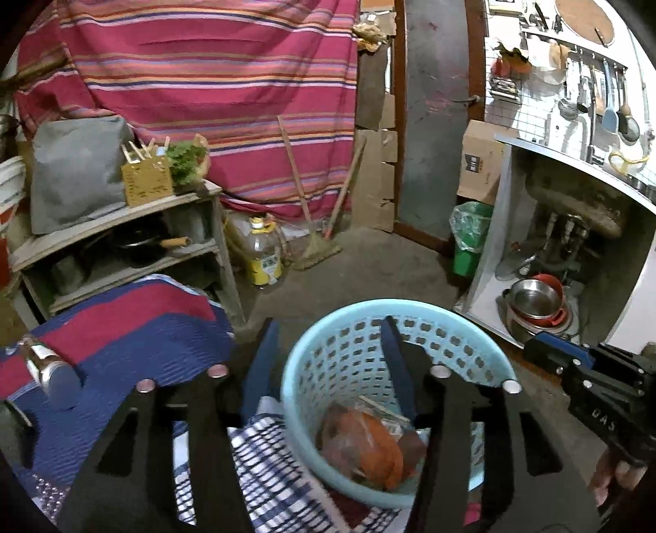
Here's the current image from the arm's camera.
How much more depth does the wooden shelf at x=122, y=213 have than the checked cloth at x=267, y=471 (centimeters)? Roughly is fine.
40 cm.
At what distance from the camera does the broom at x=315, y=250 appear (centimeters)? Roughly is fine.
142 cm.
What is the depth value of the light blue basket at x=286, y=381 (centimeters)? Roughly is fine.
21 cm.
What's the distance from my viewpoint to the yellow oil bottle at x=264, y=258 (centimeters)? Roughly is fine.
108 cm.
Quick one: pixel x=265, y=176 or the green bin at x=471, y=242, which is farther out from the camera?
Pixel x=265, y=176.
